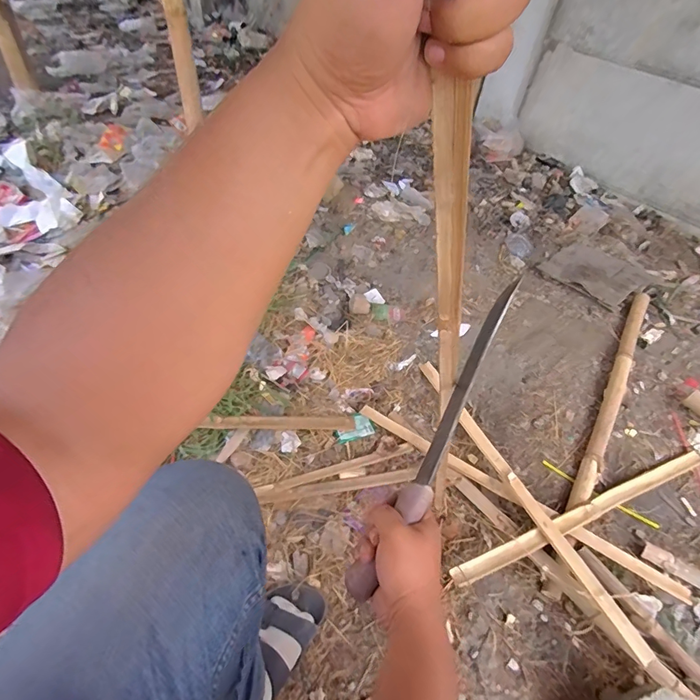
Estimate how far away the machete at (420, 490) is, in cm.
48.0
